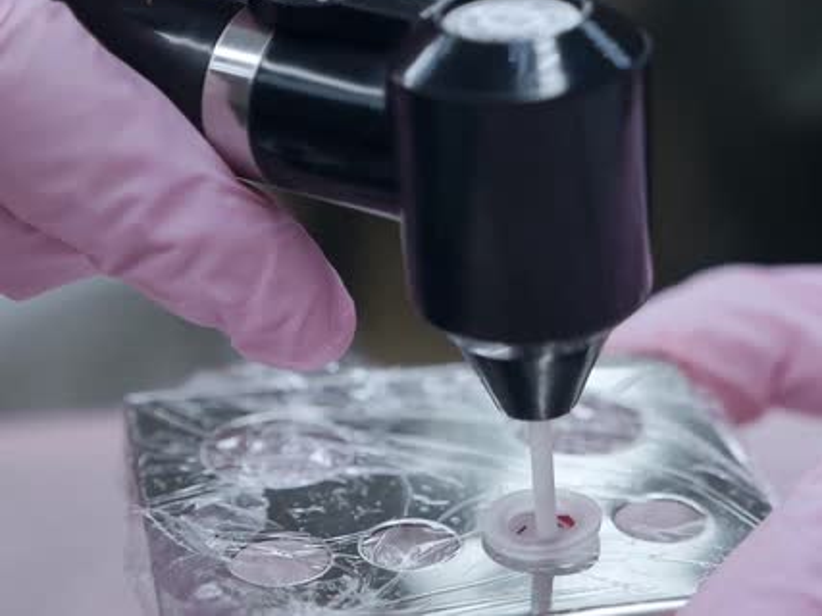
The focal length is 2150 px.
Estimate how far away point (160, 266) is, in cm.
28.4
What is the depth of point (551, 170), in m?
0.243
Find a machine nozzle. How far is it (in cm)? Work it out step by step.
Pixel: (534, 374)
Opposite edges: (474, 370), (588, 374)
Span in pixels = √((588 − 474)² + (374 − 370)²) = 114 px
Physical span ≈ 1.4 cm
Depth = focal length × physical span ÷ span in pixels = 2150 × 1.4 ÷ 114 = 26.4 cm
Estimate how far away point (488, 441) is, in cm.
31.9
